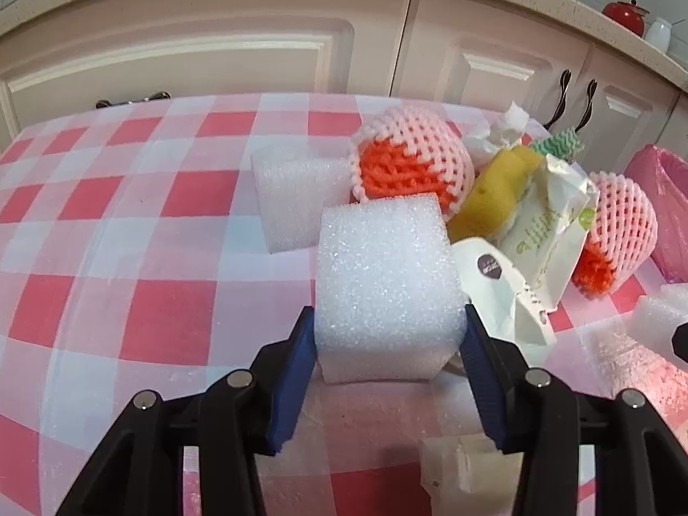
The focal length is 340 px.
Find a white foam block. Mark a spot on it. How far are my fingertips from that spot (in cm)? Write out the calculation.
Where the fingertips would meet: at (388, 319), depth ≈ 13.1 cm
White foam block: at (389, 297), depth ≈ 11.5 cm
Forward = object depth - fingertip depth = 11.5 - 13.1 = -1.6 cm
Right of the fingertips ≈ 0.0 cm
Down from the fingertips ≈ -1.2 cm
Total distance = √(forward² + right² + down²) = √((-1.6)² + 0.0² + (-1.2)²) = 2.0 cm
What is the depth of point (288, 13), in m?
0.32
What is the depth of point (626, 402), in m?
0.06
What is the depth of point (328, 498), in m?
0.11
